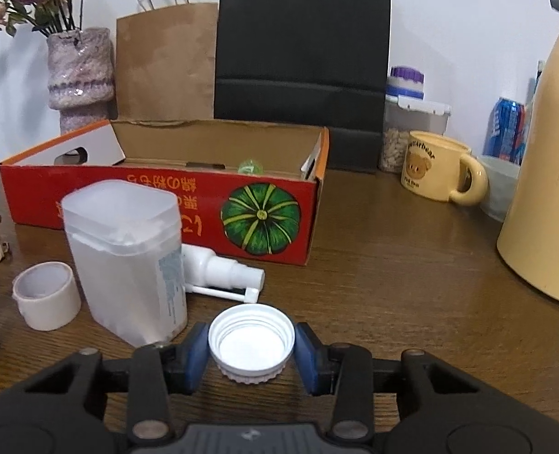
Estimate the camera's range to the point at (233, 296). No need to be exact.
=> That's 22 cm.
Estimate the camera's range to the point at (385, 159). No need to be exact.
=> That's 52 cm.
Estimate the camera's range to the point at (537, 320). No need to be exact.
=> That's 22 cm.
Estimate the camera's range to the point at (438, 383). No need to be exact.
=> That's 8 cm.
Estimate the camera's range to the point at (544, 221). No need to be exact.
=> That's 24 cm.
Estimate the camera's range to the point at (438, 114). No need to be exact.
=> That's 46 cm.
